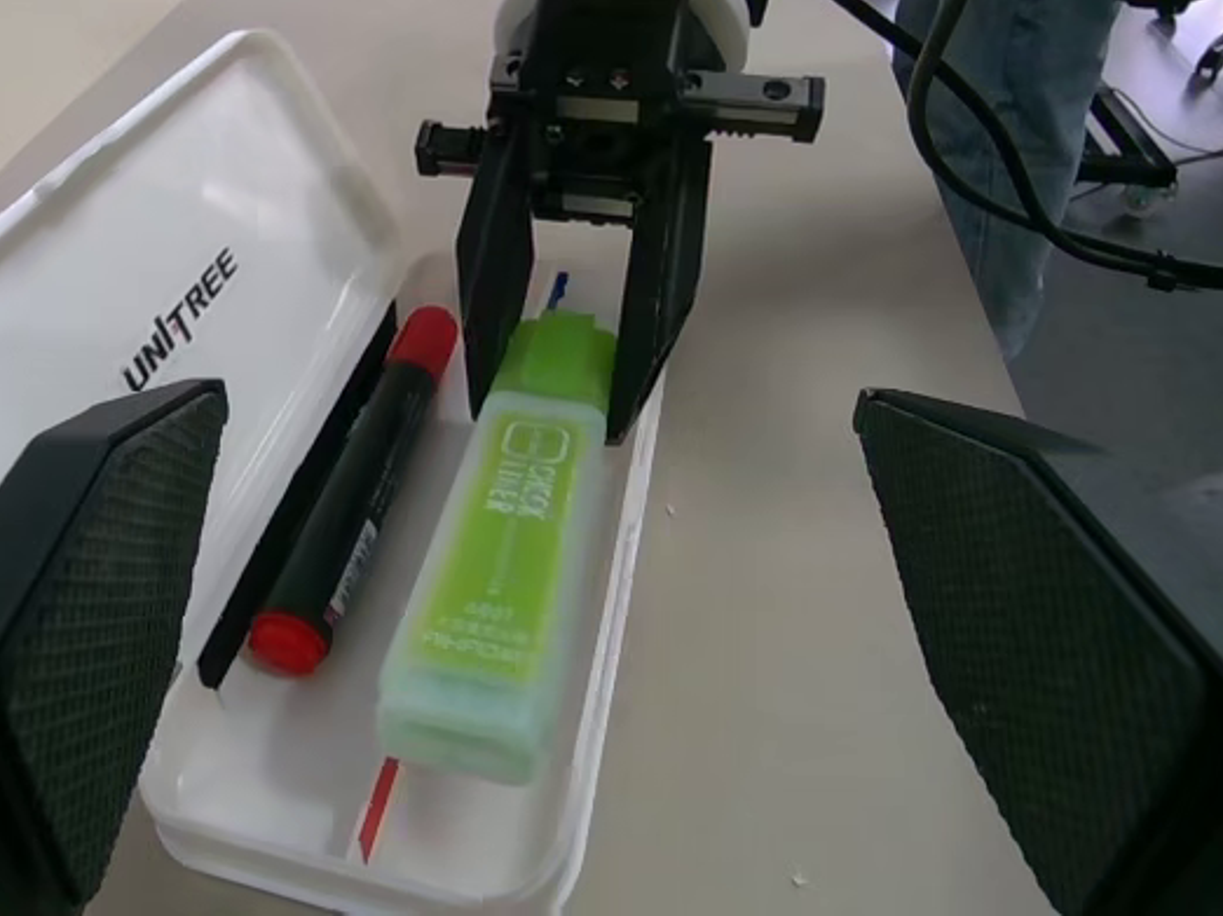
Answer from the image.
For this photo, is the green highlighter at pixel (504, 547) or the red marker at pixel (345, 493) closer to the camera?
The green highlighter, I think.

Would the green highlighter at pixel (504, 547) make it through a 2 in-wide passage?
yes

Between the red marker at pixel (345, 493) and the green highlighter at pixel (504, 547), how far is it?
About 7.5 cm apart.

